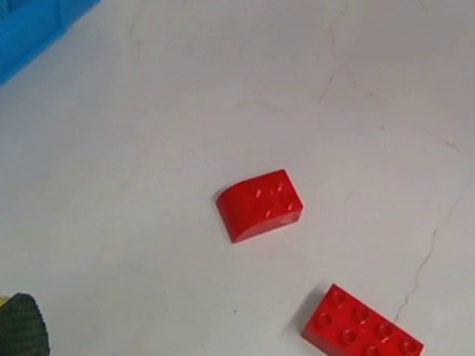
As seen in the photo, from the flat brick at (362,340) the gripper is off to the left.
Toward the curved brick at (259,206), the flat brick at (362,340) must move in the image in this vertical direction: up.
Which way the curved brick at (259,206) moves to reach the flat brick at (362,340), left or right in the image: right.
